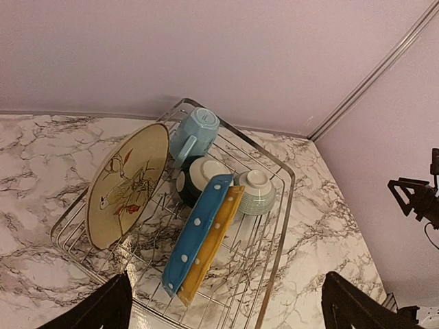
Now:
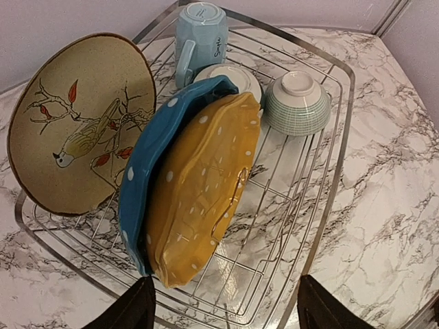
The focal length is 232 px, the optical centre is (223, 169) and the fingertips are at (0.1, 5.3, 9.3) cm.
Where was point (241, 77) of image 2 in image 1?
[223, 170]
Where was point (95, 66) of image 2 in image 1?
[143, 142]
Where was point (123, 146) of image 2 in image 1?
[131, 203]
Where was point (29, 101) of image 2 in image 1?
[112, 155]
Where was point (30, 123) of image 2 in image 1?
[104, 171]
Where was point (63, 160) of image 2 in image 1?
[103, 203]
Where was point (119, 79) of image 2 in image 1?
[149, 154]
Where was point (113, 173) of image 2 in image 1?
[122, 222]
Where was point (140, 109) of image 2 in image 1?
[150, 178]
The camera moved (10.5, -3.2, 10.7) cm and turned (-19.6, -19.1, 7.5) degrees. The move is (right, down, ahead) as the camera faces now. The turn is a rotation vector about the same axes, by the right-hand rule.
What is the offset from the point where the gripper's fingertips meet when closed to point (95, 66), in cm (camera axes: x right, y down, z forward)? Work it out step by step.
Match in image 1: (143, 142)
Lens distortion: too large to triangulate
Depth by eye ≈ 18.3 cm
Right of the camera ≈ -12.3 cm
Down from the camera ≈ -9.8 cm
From the fingertips = (right, down, depth) - fingertips = (-12.3, -9.8, 18.3) - (0.1, 5.3, 9.3) = (-12.4, -15.1, 9.0) cm
Between the fingers? no
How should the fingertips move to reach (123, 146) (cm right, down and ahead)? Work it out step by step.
Match in image 1: (131, 203)
Lens distortion: small
Without the rotation = (131, 203) rotated by (19.6, 19.1, -7.5) degrees = (213, 129)
Disparity in x = 213 - 123 = 90 px
Pixels from centre = 213 - 223 = -10 px
Depth = (focal length * move right - pixels from centre * move ahead) / disparity = (232 * 10.5 - (-10) * 10.7) / 90 = (2436 - (-107)) / 90 = 2543 / 90 = 28.3 cm
Right of the camera ≈ -13.2 cm
Down from the camera ≈ -3.0 cm
From the fingertips = (right, down, depth) - fingertips = (-13.2, -3.0, 28.3) - (0.1, 5.3, 9.3) = (-13.3, -8.3, 19.0) cm
Between the fingers? no
